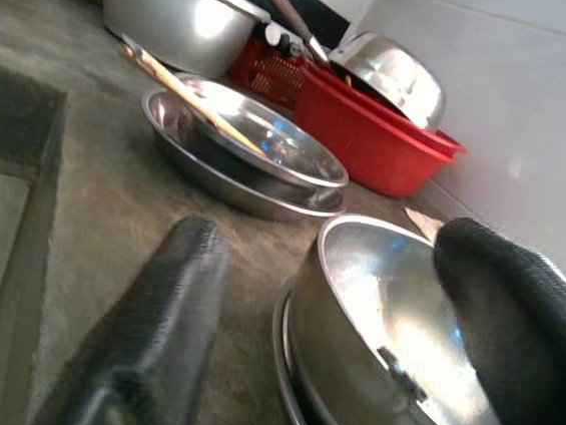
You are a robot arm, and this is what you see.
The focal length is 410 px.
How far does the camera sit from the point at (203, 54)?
about 54.8 cm
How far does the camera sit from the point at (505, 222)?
about 60.0 cm
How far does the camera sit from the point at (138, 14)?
about 50.6 cm
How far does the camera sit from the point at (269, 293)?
about 23.1 cm
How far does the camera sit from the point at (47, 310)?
about 15.1 cm
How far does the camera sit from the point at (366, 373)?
about 11.9 cm
